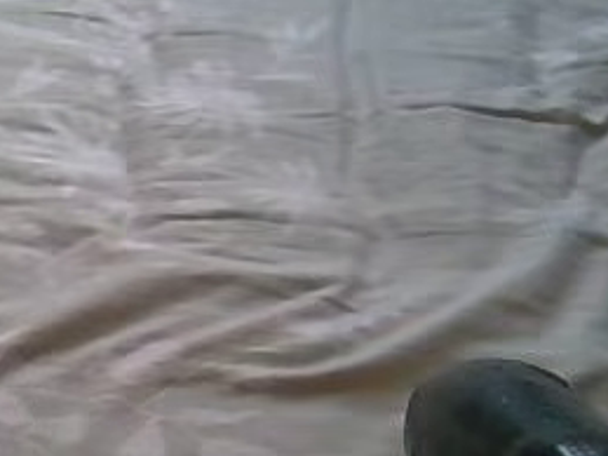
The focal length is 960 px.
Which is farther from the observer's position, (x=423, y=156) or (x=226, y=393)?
(x=423, y=156)

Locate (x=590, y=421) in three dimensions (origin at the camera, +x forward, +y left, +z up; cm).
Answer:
(8.3, -2.4, -1.6)

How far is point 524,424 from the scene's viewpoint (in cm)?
8.3

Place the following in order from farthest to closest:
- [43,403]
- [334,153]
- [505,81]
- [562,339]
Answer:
[505,81] > [334,153] > [562,339] > [43,403]

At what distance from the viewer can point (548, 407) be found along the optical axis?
8.5 cm

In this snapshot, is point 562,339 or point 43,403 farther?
point 562,339

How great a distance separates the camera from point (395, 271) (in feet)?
1.704

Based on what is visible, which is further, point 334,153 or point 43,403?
point 334,153

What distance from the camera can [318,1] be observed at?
76.1cm

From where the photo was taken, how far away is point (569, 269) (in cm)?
54.2

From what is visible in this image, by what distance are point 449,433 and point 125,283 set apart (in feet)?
1.309

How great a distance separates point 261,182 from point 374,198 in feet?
0.217

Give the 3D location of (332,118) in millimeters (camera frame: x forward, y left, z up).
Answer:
(632, -15, 69)

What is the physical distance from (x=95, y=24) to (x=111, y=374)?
34.6 cm

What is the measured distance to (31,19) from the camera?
685 mm

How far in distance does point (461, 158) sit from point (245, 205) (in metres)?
0.149

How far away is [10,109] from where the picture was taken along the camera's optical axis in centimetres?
59.2

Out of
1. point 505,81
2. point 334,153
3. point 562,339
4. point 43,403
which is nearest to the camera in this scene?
point 43,403

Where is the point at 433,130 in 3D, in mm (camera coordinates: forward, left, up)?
(638, -79, 61)

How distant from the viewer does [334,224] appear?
0.546 metres

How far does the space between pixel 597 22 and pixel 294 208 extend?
1.161 ft

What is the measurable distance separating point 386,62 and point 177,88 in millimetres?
155

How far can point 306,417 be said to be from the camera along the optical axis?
42.8 centimetres
